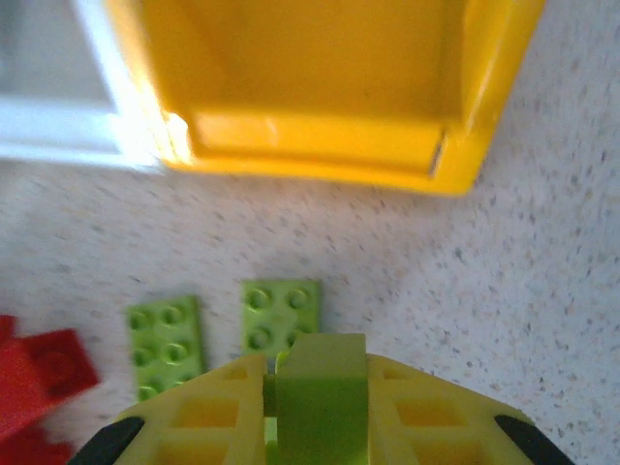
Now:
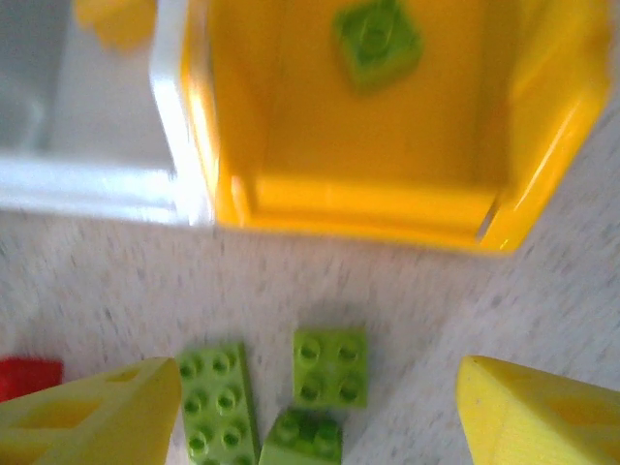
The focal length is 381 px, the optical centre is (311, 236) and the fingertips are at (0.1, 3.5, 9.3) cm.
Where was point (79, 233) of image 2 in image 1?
[38, 187]
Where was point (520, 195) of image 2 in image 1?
[466, 125]
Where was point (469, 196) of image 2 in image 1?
[415, 126]
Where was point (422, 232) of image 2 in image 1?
[371, 168]
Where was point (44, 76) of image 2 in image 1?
out of view
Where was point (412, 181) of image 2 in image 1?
[355, 111]
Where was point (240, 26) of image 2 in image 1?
out of view
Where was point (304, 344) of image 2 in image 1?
[253, 294]
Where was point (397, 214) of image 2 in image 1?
[343, 148]
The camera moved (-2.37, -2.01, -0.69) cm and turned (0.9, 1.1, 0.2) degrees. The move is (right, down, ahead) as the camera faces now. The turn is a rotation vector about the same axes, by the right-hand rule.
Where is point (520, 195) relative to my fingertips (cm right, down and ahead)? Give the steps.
Match in image 1: (466, 125)
Lens distortion: small
Without the rotation = (466, 125) rotated by (-0.9, -1.1, -0.2) degrees = (457, 132)
Parallax in x = 457 - 520 = -63 px
Pixels from centre = 457 - 311 = 146 px
Depth = (focal length * move right - pixels from centre * move ahead) / parallax = (381 * (-2.37) - 146 * (-0.69)) / (-63) = (-902.97 - (-100.74)) / (-63) = -802.23 / (-63) = 12.7 cm
Right of the camera = (x - centre x) * depth / focal length = (520 - 311) * 12.7 / 381 = 7.0 cm
Down from the camera = (y - centre y) * depth / focal length = (195 - 236) * 12.7 / 381 = -1.4 cm
Offset = (right, down, depth) - fingertips = (7.0, -1.4, 12.7) - (0.1, 3.5, 9.3) = (6.9, -4.9, 3.4) cm
Between the fingers? no
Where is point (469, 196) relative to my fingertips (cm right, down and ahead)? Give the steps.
Match in image 1: (415, 126)
Lens distortion: small
Without the rotation = (415, 126) rotated by (-0.9, -1.1, -0.2) degrees = (406, 133)
Parallax in x = 406 - 469 = -63 px
Pixels from centre = 406 - 311 = 95 px
Depth = (focal length * move right - pixels from centre * move ahead) / parallax = (381 * (-2.37) - 95 * (-0.69)) / (-63) = (-902.97 - (-65.55)) / (-63) = -837.42 / (-63) = 13.3 cm
Right of the camera = (x - centre x) * depth / focal length = (469 - 311) * 13.3 / 381 = 5.5 cm
Down from the camera = (y - centre y) * depth / focal length = (196 - 236) * 13.3 / 381 = -1.4 cm
Offset = (right, down, depth) - fingertips = (5.5, -1.4, 13.3) - (0.1, 3.5, 9.3) = (5.4, -4.9, 4.0) cm
Between the fingers? no
